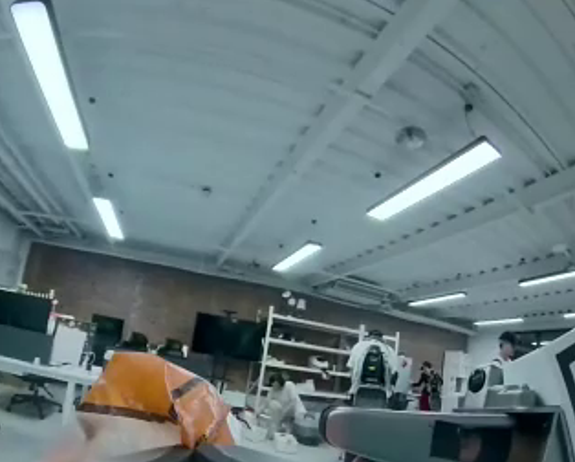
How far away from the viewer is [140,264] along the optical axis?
13.866 ft

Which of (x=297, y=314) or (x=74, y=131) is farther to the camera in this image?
(x=297, y=314)

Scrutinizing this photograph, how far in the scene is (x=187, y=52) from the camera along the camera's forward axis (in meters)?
1.75

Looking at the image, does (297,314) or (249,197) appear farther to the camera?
(297,314)

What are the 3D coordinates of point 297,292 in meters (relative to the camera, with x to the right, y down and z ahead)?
(0.205, 1.080, 4.989)

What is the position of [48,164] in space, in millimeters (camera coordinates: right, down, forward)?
(-2762, -1017, 2605)

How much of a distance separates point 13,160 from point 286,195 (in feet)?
10.77

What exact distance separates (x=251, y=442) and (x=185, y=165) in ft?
11.75

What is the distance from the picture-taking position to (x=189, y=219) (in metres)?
4.08

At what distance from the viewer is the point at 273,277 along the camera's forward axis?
4948mm

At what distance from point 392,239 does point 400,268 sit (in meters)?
0.98

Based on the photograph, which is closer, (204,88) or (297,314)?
(204,88)

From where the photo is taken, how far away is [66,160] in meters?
2.60

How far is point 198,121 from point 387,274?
4.23m

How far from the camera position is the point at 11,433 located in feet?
3.84

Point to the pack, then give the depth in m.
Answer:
(149,389), 0.094 m

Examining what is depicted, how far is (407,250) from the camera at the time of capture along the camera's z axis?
404.9cm

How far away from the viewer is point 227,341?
14.372 ft
